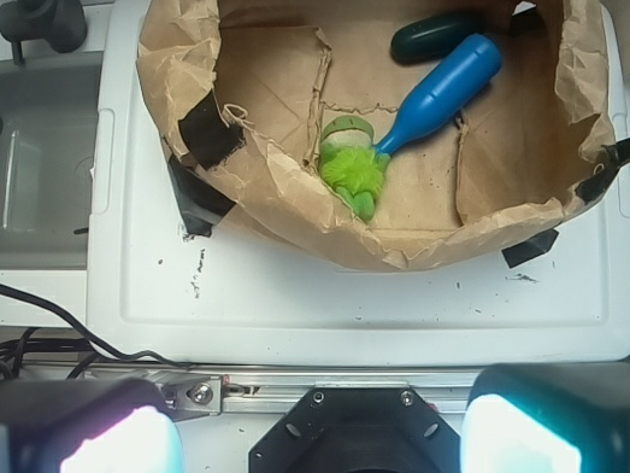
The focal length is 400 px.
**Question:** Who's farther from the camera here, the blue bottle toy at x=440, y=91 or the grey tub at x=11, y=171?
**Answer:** The grey tub, I'd say.

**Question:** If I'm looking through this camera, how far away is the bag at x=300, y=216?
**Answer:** Estimated at 17.6 cm.

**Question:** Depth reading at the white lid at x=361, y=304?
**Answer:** It's about 28.8 cm away.

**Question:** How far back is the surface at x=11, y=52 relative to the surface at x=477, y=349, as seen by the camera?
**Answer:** It's 6.3 cm deeper.

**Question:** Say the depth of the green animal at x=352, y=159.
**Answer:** Depth: 27.0 cm.

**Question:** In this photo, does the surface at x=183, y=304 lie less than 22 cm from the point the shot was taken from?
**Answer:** no

